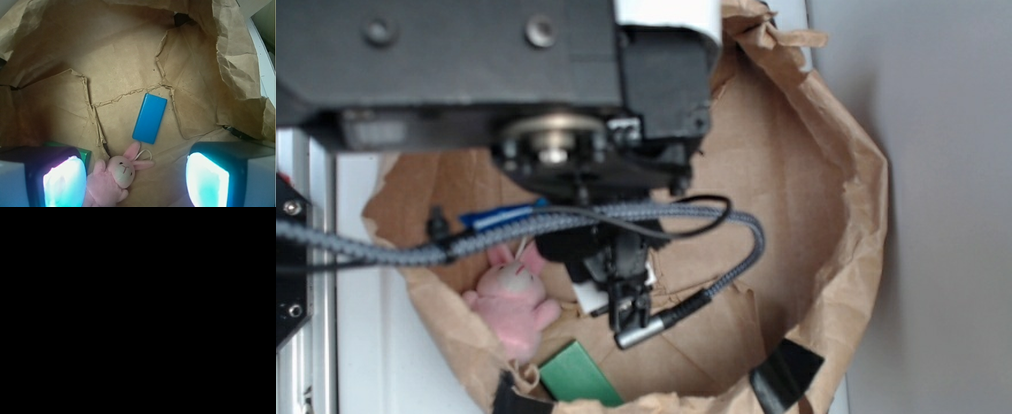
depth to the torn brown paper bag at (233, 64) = 9.8 centimetres.
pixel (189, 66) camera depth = 19.2 centimetres.
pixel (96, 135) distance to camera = 18.9 centimetres.
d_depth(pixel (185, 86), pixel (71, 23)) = 3.7 centimetres.
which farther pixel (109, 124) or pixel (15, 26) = Pixel (109, 124).
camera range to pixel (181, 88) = 19.5 centimetres.
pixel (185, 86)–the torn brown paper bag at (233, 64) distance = 9.7 centimetres.
